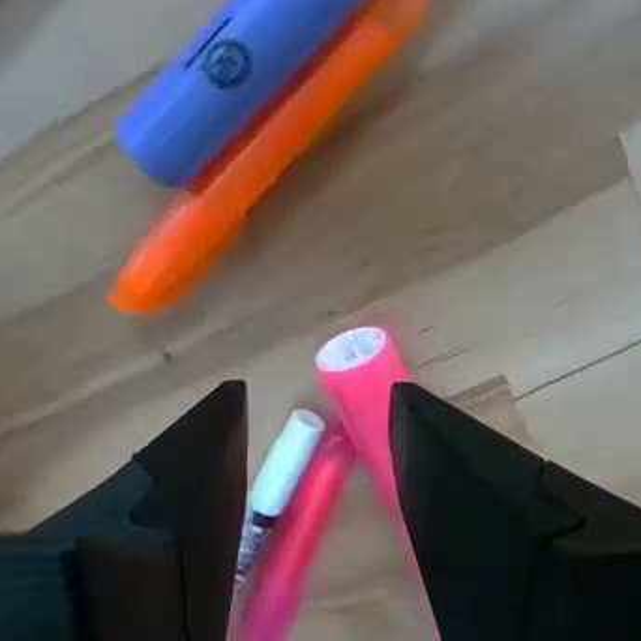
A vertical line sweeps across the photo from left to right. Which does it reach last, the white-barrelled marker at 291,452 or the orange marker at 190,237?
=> the white-barrelled marker
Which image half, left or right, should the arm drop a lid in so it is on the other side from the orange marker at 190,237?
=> right
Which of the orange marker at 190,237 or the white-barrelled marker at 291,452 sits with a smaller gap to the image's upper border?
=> the orange marker
